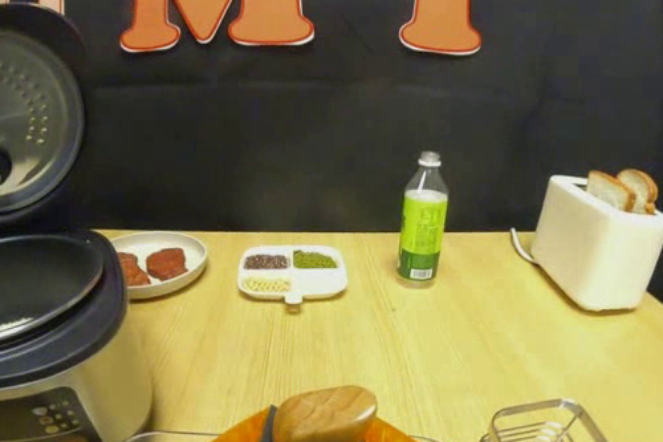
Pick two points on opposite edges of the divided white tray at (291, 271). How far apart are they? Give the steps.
Actual size ≈ 16.0 cm
Edges: (237, 276), (346, 273)
Size in the image = √((346 - 237)² + (276 - 273)²) = 109 px
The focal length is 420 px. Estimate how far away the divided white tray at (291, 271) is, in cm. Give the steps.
Distance from the camera = focal length · actual size / size in the image = 420 · 16.0 / 109 = 61.7 cm
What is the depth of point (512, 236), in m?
0.762
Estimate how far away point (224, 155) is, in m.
0.777
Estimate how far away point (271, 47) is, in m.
0.694
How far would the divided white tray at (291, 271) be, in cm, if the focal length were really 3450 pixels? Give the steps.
Distance from the camera = focal length · actual size / size in the image = 3450 · 16.0 / 109 = 506.4 cm
